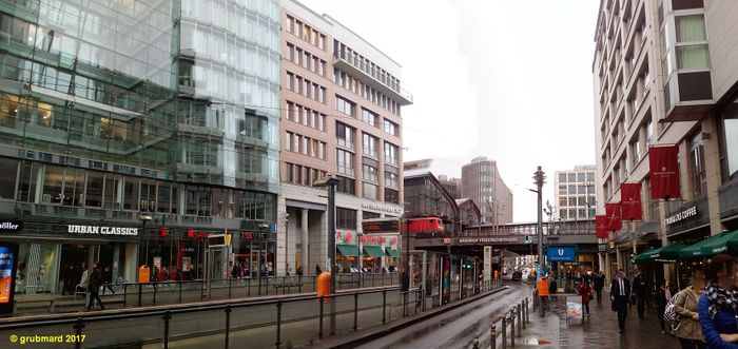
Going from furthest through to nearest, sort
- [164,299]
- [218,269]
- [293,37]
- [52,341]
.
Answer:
[293,37], [218,269], [164,299], [52,341]

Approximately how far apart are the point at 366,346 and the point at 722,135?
552 inches

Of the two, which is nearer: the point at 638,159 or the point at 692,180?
the point at 692,180

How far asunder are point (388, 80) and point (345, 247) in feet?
77.2

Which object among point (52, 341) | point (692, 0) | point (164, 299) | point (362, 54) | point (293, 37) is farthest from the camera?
point (362, 54)

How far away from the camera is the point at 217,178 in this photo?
1738 inches

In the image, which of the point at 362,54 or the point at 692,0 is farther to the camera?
the point at 362,54

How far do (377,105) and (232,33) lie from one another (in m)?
26.6

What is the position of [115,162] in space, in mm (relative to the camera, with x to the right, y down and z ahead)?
(-16745, -766, 36906)

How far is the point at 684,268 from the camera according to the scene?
79.1 ft

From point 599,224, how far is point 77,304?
139ft

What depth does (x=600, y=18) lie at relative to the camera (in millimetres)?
54688

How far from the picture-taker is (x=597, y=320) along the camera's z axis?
21641 mm

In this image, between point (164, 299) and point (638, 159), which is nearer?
point (164, 299)

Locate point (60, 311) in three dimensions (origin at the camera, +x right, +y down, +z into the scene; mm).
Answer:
(-11881, 5280, 21531)

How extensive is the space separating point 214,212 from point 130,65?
12.6 m

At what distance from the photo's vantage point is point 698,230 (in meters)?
22.2

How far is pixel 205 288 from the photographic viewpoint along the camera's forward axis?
28219mm

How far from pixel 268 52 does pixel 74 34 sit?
17.5 meters

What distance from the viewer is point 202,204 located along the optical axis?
4328 cm

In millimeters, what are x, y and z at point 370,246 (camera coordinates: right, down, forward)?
(184, 8362, 65188)

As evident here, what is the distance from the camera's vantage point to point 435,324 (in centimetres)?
2023

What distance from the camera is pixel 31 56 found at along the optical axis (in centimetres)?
3266
